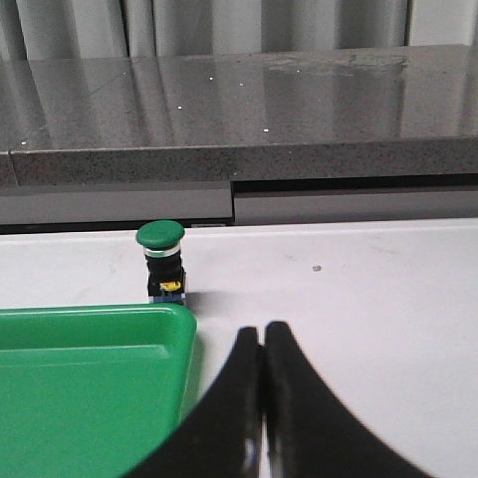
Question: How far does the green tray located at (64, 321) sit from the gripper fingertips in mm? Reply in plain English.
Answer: Straight-line range from the fingertips to the green tray located at (64, 321): 312 mm.

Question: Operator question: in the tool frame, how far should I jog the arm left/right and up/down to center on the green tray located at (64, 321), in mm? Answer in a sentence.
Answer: To line the gripper up with the green tray located at (64, 321) in its own frame, it should move 156 mm left and 132 mm down.

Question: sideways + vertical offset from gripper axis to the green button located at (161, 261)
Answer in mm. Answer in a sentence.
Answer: To line the gripper up with the green button located at (161, 261) in its own frame, it should move 82 mm left and 91 mm down.

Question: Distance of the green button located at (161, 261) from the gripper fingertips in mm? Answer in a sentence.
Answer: Right now, the green button located at (161, 261) is 286 mm from the gripper tips.

